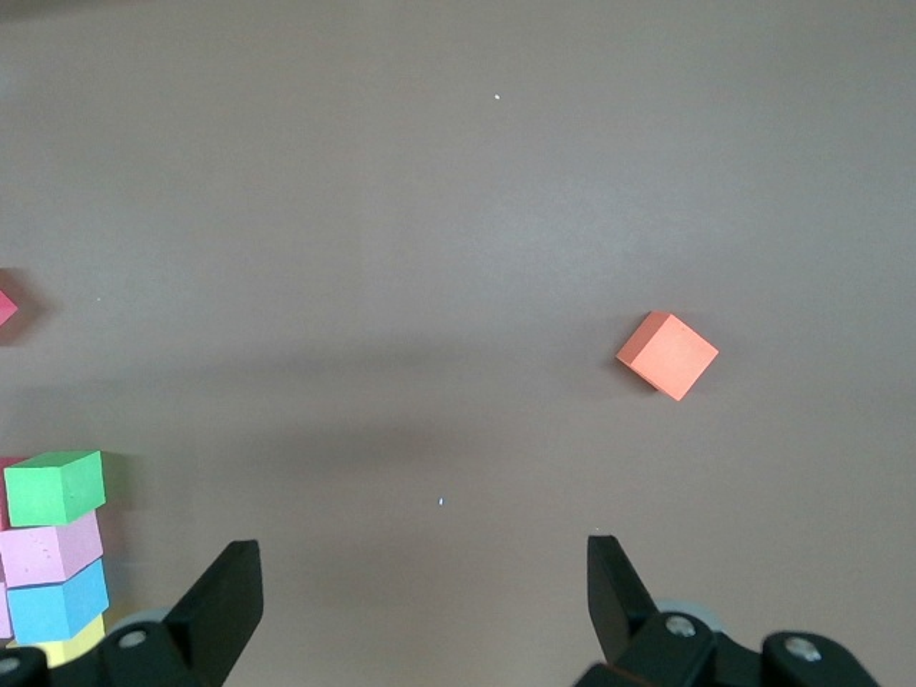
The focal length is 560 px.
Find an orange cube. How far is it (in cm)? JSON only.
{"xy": [663, 351], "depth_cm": 52.7}
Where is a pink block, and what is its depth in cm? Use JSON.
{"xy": [39, 554], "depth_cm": 56.5}
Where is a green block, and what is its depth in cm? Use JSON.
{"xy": [52, 487], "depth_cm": 55.9}
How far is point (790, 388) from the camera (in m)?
0.58
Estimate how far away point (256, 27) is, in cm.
56.1
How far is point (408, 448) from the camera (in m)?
0.60
